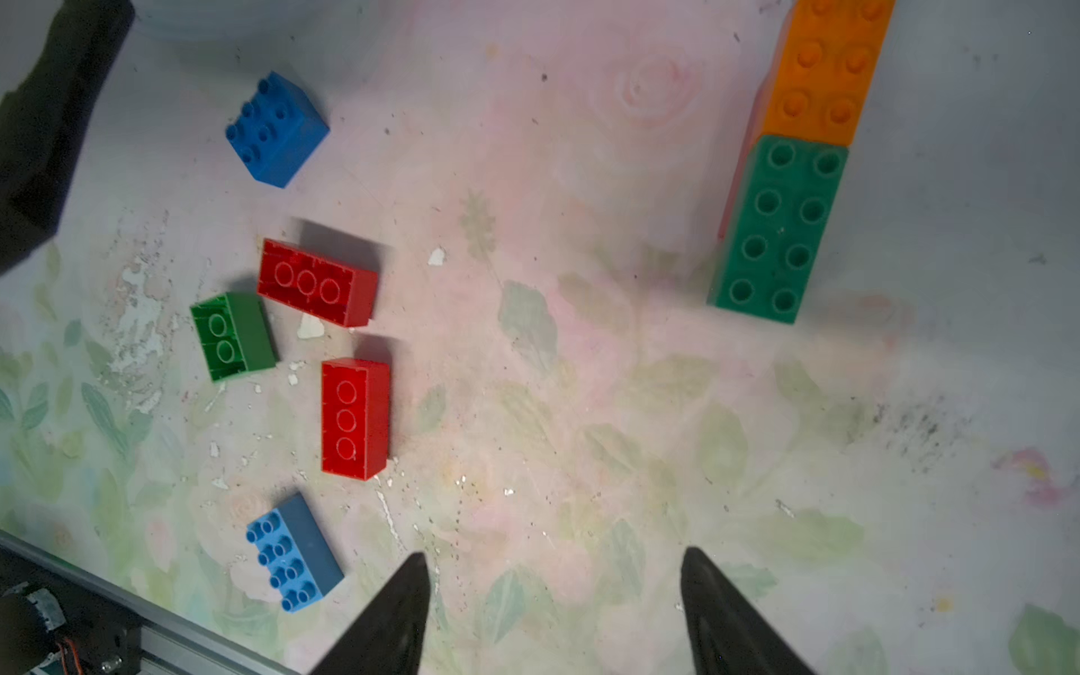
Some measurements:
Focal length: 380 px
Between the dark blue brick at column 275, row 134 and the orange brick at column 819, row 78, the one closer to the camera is the orange brick.
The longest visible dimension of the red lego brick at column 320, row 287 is 7.2 cm.
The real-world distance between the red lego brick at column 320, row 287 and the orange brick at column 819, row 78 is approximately 25.4 cm.
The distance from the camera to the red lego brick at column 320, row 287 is 22.1 cm.
